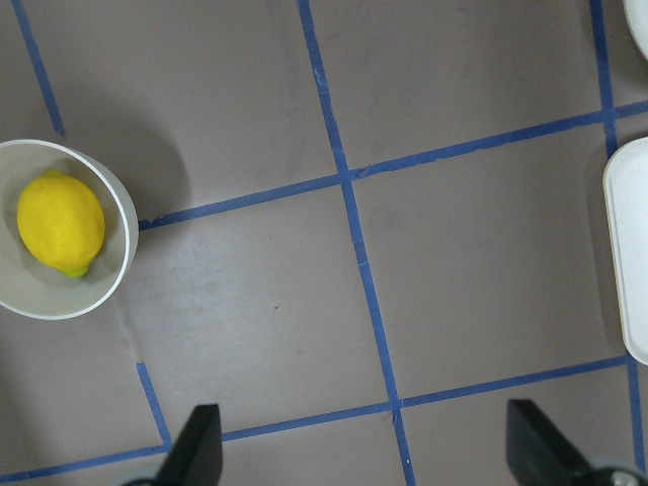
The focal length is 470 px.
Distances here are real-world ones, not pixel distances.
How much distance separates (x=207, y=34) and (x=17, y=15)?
0.168 meters

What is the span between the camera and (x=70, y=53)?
41.5cm

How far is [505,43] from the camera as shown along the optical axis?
401 millimetres

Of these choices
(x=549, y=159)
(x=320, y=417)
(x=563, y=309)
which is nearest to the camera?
(x=549, y=159)

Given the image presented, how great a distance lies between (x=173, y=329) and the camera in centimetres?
47.5

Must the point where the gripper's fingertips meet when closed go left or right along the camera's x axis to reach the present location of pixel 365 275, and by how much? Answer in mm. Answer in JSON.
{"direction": "right", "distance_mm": 26}

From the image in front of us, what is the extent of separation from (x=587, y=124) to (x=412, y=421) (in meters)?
0.332

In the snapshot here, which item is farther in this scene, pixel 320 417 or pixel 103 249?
pixel 320 417

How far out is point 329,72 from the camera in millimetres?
412

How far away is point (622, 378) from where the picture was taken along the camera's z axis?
0.470m

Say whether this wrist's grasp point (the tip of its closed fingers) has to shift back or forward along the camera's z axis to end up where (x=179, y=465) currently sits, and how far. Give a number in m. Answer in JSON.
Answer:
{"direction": "back", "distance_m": 0.048}

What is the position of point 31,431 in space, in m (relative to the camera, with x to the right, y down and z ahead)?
(-0.320, 0.206, 0.509)

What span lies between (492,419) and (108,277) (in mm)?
408

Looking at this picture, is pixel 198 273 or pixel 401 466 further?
pixel 401 466

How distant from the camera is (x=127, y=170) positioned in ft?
1.441

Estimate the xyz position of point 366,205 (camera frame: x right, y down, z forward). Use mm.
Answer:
(37, -35, 438)

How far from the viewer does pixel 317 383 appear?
0.483m

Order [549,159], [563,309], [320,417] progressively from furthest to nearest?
[320,417]
[563,309]
[549,159]

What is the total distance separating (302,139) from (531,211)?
0.723 feet

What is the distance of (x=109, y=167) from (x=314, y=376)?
0.931 ft

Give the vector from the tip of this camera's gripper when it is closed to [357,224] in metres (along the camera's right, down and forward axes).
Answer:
(0.018, -0.075, 0.283)

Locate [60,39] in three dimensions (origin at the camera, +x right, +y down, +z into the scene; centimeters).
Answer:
(-23.4, -17.9, 41.3)

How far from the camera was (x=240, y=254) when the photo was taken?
45.4 cm

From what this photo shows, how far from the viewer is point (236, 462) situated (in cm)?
50.9

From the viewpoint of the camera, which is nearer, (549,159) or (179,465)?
(179,465)

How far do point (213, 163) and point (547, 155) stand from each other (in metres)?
0.303

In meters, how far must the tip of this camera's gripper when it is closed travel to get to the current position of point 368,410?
0.350
